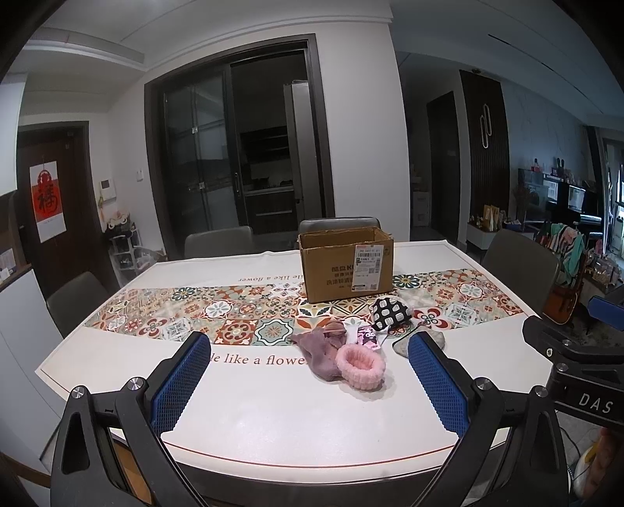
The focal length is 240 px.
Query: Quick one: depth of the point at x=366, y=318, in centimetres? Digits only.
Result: 53.4
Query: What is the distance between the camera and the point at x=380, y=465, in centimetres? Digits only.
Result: 22.1
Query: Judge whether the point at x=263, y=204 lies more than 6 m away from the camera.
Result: no
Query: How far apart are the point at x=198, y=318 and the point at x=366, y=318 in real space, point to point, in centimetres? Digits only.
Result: 43.5
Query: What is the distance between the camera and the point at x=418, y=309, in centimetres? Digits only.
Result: 53.6
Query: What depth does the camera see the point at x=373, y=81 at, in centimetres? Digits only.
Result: 130.8
